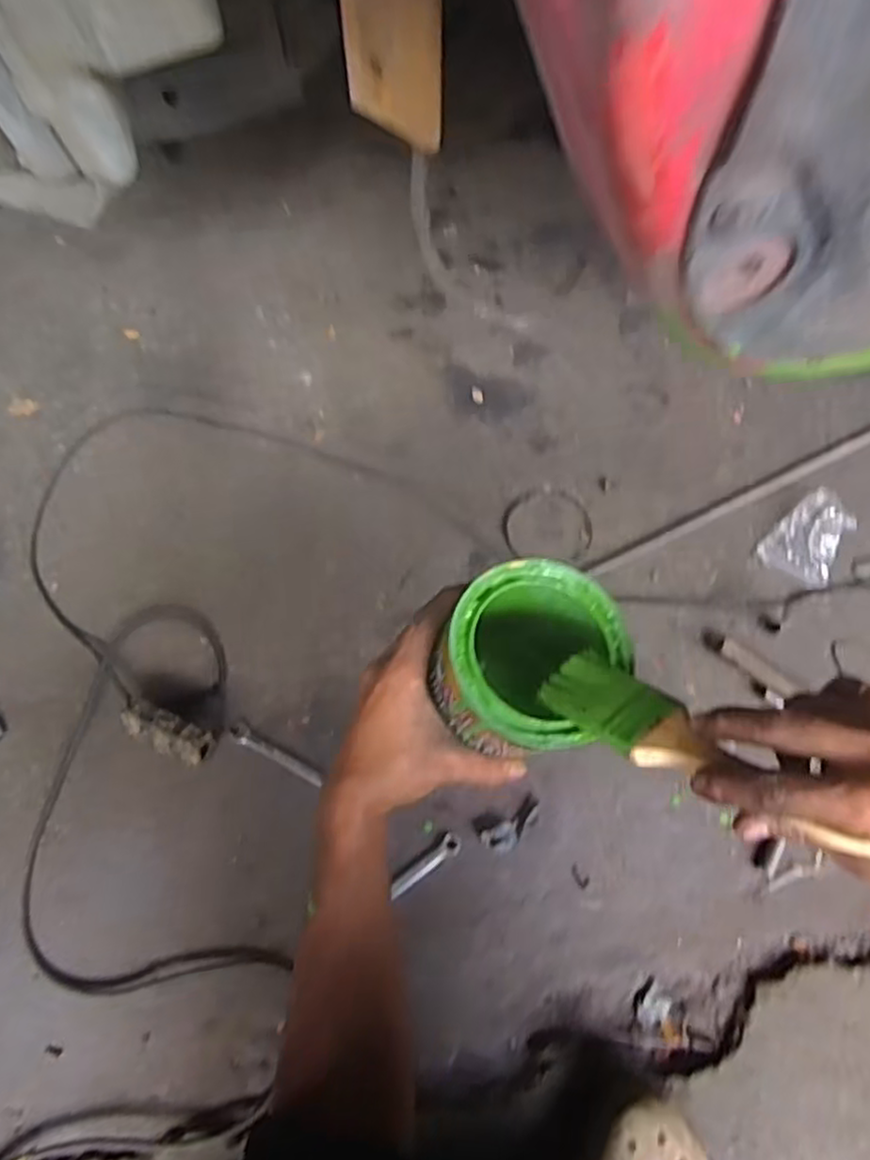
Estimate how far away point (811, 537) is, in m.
0.766
